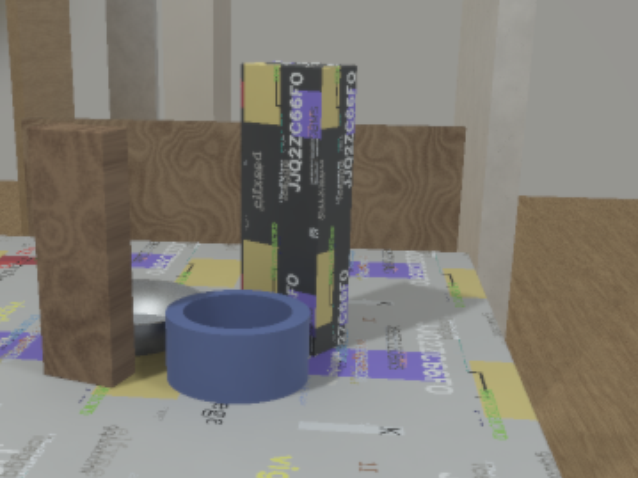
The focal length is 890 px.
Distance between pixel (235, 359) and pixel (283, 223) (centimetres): 12.9 centimeters
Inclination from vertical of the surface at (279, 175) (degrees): 0 deg
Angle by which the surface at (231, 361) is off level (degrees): 90 deg
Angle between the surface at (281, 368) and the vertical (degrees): 0 deg
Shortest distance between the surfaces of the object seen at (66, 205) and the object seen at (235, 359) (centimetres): 2.2 centimeters
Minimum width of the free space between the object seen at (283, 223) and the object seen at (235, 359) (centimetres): 1.3 centimeters
